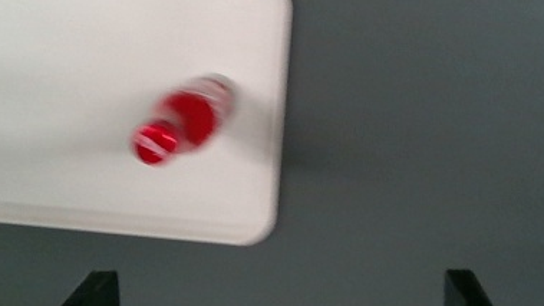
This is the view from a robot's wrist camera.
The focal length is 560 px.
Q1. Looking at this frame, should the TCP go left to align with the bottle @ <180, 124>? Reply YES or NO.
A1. YES.

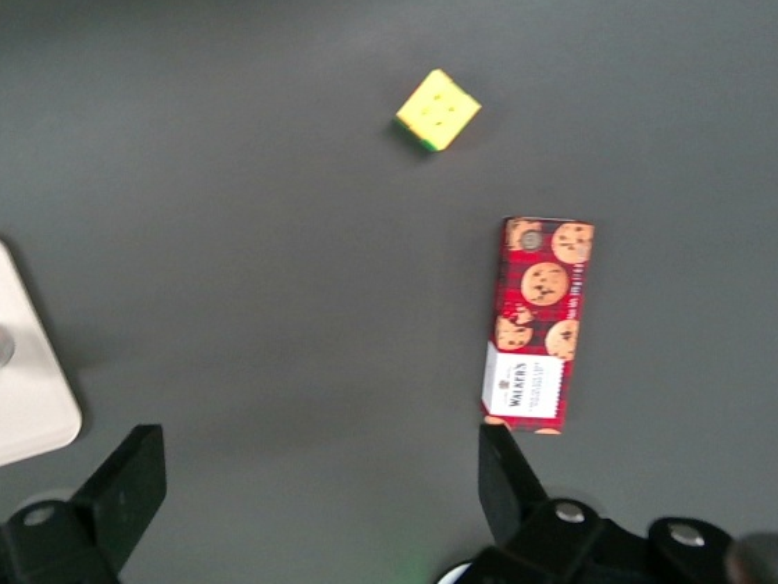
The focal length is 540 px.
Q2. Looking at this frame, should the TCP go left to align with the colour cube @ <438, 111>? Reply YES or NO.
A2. NO.

